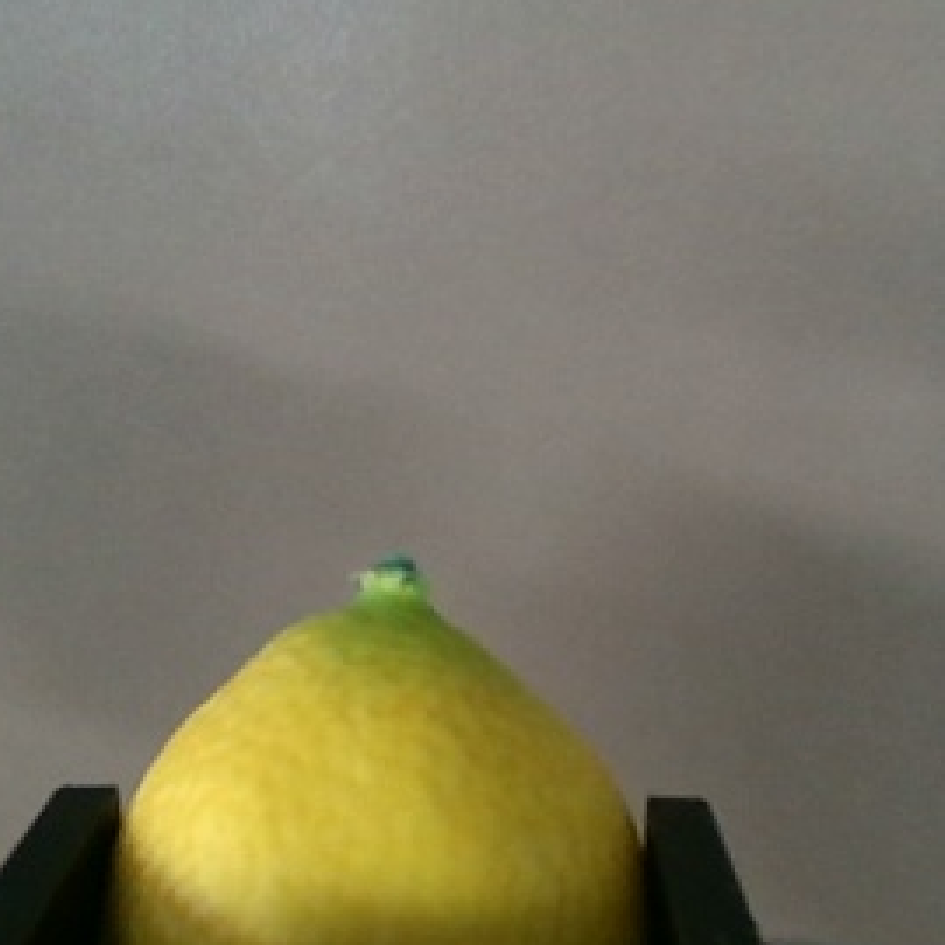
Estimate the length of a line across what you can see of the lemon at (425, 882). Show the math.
Real size ≈ 5.4 cm
Endpoints: (113, 882), (638, 882)
Size in pixels = 638 − 113 = 525 px
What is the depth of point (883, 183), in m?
0.253
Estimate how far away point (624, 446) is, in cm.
26.9
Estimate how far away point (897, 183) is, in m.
0.252
